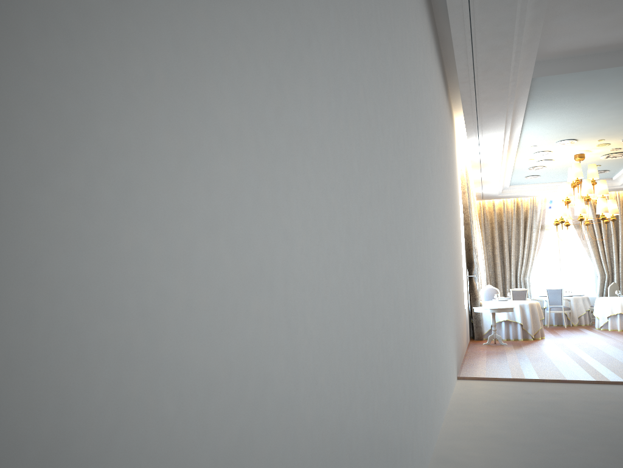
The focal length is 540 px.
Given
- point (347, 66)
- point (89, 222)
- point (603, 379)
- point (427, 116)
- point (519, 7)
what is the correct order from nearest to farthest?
point (89, 222) < point (347, 66) < point (427, 116) < point (519, 7) < point (603, 379)

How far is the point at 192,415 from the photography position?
0.89 m

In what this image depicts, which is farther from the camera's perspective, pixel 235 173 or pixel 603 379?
pixel 603 379

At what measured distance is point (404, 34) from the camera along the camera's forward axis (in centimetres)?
378

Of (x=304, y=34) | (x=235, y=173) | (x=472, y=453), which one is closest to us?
(x=235, y=173)

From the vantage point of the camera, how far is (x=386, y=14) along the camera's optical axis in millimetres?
3042

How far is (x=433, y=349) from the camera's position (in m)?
4.57

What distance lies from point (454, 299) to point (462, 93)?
3.04 metres

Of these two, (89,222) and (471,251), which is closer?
(89,222)

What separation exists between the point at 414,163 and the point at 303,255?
269cm

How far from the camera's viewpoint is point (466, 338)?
1057cm

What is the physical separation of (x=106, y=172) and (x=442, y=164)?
20.9ft

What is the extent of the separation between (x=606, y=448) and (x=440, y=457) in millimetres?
1324

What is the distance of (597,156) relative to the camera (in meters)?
13.3

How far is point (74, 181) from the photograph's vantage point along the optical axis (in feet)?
2.16

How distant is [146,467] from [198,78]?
2.10 ft

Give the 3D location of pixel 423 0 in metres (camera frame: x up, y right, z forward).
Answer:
(2.33, 1.12, 5.39)

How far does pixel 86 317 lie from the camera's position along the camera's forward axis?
67cm

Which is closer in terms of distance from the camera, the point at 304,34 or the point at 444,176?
the point at 304,34

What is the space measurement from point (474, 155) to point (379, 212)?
32.7 ft

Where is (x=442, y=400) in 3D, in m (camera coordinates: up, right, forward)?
(-1.56, 1.23, 5.07)

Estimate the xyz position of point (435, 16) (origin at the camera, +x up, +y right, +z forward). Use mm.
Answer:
(2699, 1536, 6694)

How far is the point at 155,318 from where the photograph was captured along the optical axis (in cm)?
80
